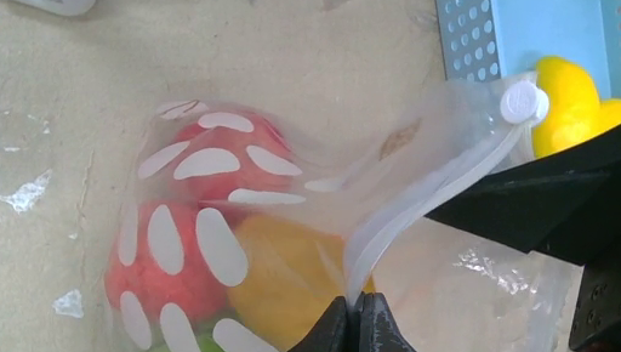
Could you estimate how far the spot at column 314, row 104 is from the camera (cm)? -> 39.5 cm
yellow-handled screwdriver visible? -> no
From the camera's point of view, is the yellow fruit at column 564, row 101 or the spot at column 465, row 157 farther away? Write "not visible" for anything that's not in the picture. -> the yellow fruit at column 564, row 101
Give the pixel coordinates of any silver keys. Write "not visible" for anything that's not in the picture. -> not visible
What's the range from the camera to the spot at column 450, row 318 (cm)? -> 41.8 cm
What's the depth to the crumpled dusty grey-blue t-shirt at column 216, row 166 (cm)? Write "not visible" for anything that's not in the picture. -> not visible
